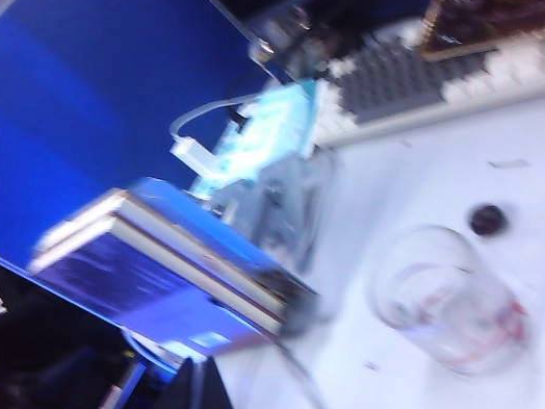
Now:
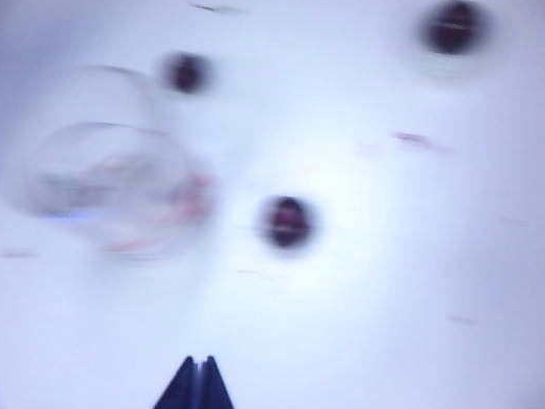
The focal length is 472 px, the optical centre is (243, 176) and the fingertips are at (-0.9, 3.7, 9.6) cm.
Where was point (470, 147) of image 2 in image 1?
out of view
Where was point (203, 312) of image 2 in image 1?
out of view
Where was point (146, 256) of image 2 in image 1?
[475, 373]
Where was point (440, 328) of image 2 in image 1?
out of view
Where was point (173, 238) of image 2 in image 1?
[497, 358]
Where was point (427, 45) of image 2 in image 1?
out of view
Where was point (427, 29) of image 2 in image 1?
out of view
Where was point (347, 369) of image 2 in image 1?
out of view
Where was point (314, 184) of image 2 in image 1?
out of view
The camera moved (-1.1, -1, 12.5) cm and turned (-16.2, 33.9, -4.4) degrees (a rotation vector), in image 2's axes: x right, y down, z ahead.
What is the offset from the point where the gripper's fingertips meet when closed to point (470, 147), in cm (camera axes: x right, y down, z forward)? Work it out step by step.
Same point in image 1: out of view, so can't triangulate
Estimated depth ≈ 26.5 cm
Right of the camera = (x - centre x) · depth / focal length = (470 - 243) · 26.5 / 472 = 12.7 cm
Down from the camera = (y - centre y) · depth / focal length = (147 - 176) · 26.5 / 472 = -1.6 cm
From the fingertips = (right, down, depth) - fingertips = (12.7, -1.6, 26.5) - (-0.9, 3.7, 9.6) = (13.6, -5.3, 16.9) cm
Is that point where the fingertips would close? no
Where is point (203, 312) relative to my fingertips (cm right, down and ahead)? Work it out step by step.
Same point in image 1: out of view, so can't triangulate
Estimated depth ≈ 26.2 cm
Right of the camera = (x - centre x) · depth / focal length = (203 - 243) · 26.2 / 472 = -2.2 cm
Down from the camera = (y - centre y) · depth / focal length = (312 - 176) · 26.2 / 472 = 7.5 cm
From the fingertips = (right, down, depth) - fingertips = (-2.2, 7.5, 26.2) - (-0.9, 3.7, 9.6) = (-1.3, 3.8, 16.6) cm
Is that point where the fingertips would close? no
